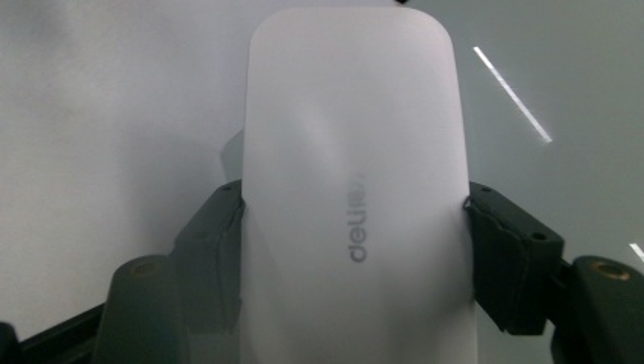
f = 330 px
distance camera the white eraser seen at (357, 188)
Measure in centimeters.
7.6 centimeters
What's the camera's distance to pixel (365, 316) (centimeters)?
7.1 centimeters
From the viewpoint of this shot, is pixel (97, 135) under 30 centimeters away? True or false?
true
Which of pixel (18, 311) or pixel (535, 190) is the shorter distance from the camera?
pixel (18, 311)
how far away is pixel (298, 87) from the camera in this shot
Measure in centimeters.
8.4 centimeters
